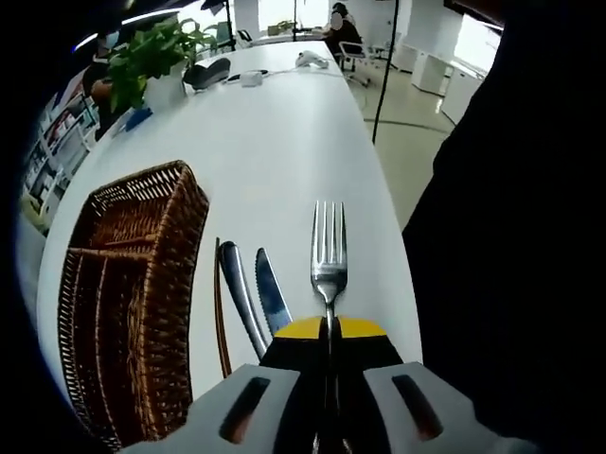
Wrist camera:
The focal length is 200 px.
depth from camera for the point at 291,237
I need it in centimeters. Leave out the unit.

16.8

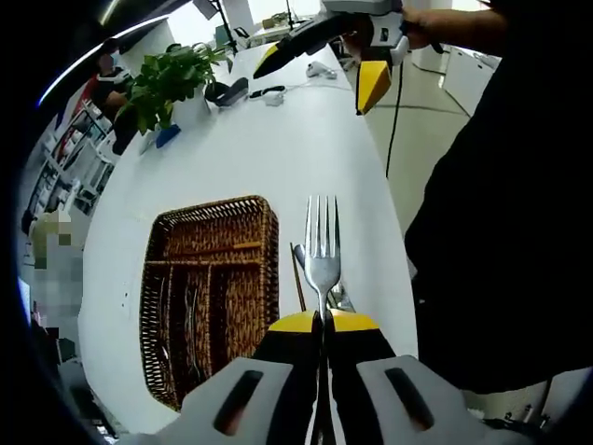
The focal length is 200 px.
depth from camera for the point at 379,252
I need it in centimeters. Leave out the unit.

26.1

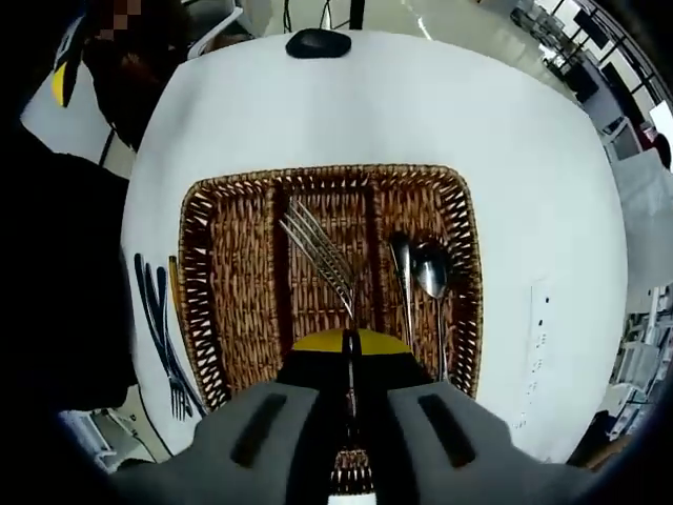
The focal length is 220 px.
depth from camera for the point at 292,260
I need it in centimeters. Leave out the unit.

19.9

